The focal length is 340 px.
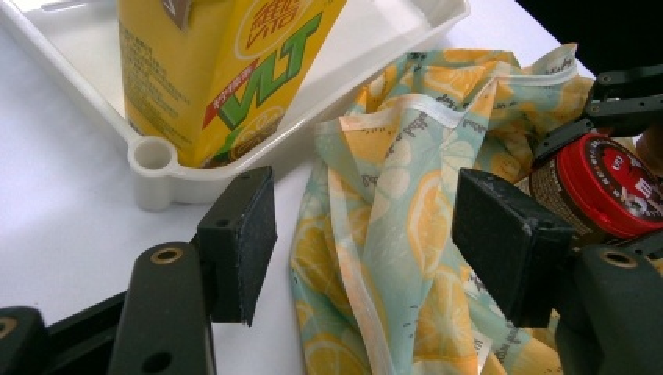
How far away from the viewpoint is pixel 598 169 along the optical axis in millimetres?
191

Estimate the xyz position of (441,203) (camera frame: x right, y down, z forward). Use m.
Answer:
(0.048, 0.007, 0.149)

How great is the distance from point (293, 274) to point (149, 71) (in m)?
0.104

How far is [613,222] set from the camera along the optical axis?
18.1 cm

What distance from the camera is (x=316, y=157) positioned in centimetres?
19.9

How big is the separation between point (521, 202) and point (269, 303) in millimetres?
118

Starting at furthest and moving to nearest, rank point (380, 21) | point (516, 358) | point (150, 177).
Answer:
point (380, 21) > point (516, 358) > point (150, 177)

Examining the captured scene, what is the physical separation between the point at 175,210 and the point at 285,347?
80mm

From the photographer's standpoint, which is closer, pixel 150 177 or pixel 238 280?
pixel 238 280

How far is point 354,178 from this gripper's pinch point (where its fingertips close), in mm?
45

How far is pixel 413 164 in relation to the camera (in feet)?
0.420

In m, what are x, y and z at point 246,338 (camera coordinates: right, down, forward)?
(-0.037, 0.065, 0.146)

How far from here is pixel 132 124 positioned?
14.2 centimetres

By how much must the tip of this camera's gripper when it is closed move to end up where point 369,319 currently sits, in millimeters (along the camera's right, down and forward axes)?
(3, 43, 3)

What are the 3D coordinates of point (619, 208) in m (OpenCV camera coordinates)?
(0.154, 0.011, 0.180)

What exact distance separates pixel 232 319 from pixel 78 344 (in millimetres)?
28

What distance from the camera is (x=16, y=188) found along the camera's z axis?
0.135 m

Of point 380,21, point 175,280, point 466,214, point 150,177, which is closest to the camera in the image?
point 175,280

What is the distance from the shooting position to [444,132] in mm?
144

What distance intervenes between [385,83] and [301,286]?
0.129m

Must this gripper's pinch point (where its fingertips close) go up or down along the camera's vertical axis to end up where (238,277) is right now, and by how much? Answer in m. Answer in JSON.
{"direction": "down", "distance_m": 0.017}

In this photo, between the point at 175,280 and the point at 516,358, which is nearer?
the point at 175,280

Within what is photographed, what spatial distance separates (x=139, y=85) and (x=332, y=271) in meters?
0.113

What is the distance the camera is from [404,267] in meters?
0.117

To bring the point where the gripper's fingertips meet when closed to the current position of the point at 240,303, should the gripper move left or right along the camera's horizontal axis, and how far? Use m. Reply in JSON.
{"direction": "left", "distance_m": 0.030}

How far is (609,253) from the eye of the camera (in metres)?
0.066

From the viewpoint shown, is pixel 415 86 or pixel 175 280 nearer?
pixel 175 280
